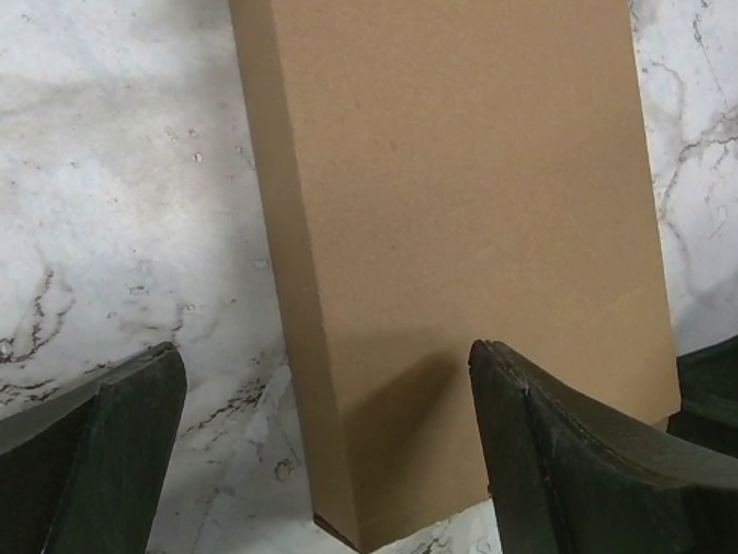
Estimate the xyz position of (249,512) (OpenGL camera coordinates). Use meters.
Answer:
(-0.033, -0.065, -0.160)

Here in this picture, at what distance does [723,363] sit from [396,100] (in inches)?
6.35

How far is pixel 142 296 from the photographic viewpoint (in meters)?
0.148

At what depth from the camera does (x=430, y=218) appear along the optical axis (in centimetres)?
15.4

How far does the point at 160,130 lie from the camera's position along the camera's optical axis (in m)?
0.152

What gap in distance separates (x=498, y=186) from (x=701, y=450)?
9.7 centimetres

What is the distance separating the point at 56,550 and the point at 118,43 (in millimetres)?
119

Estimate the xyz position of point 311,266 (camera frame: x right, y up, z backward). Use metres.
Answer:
(-0.014, 0.002, -0.140)

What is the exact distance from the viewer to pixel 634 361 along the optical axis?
196 mm

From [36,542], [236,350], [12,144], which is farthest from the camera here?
[236,350]

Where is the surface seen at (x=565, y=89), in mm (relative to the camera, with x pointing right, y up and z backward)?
(59, 56, -180)

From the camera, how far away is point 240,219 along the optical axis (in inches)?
6.37

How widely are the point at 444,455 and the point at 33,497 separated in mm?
105

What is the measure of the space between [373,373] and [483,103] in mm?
79

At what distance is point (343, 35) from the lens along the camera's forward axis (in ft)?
0.469

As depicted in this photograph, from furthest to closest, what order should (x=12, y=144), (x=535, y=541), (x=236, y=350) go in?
(x=236, y=350)
(x=12, y=144)
(x=535, y=541)

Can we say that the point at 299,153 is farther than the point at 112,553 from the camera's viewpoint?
Yes

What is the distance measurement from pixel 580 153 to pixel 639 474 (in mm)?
134

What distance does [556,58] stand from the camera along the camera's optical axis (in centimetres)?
17.8

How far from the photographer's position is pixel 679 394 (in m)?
0.218

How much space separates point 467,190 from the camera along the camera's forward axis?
0.160 meters

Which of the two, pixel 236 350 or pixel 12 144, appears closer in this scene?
pixel 12 144
